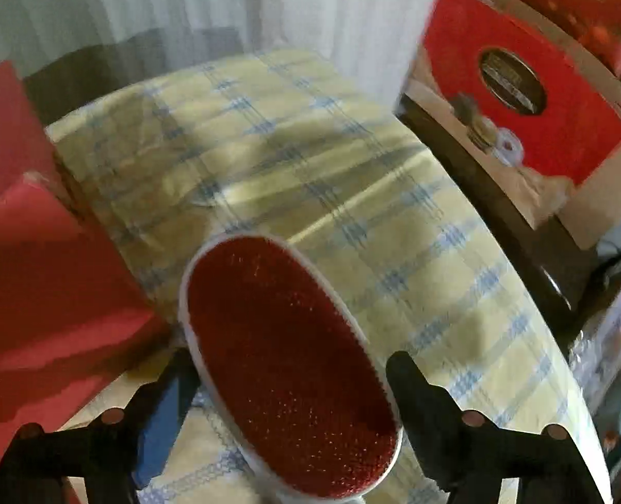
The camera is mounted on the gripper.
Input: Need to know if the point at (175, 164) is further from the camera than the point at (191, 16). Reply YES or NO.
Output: NO
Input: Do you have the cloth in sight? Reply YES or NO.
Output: YES
